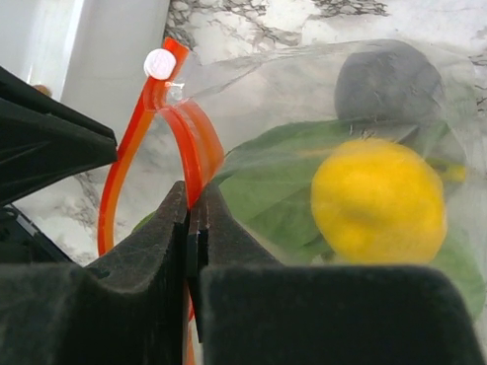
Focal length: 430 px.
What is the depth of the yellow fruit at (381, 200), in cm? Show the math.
True span ≈ 7.5 cm
Opposite edges: (311, 202), (443, 199)
Span in the image = √((443 - 311)² + (202 - 199)²) = 132 px
Distance = focal length · true span / span in the image = 430 · 7.5 / 132 = 24.4 cm
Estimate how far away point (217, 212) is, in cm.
11.0
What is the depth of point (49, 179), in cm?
22.8
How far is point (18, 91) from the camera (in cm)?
21.6
